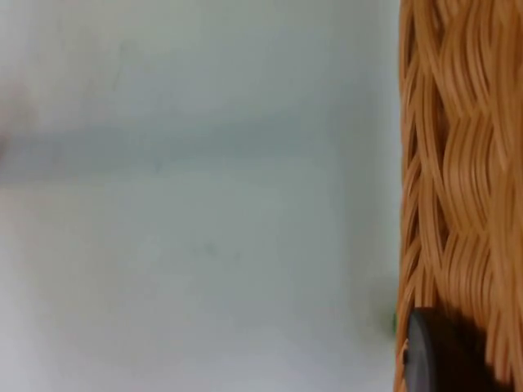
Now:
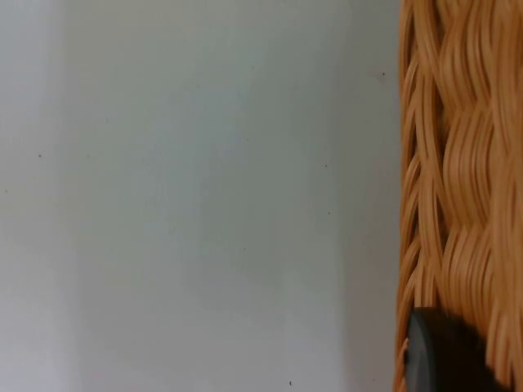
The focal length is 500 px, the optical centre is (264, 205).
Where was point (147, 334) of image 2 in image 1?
out of view
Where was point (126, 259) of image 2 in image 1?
out of view
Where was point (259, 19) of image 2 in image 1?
[15, 245]
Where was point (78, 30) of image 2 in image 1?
out of view
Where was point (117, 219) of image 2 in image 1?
out of view
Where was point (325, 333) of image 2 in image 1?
out of view
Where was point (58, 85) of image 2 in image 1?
out of view
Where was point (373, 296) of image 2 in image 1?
out of view
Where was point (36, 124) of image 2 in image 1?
out of view
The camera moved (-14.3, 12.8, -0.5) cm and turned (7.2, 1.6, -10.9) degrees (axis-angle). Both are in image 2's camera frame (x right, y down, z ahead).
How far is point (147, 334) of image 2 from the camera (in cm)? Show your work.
Same point in image 1: out of view, so can't triangulate
Depth ≈ 23.5 cm
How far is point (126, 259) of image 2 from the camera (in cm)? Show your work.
Same point in image 1: out of view, so can't triangulate
Depth ≈ 23.3 cm
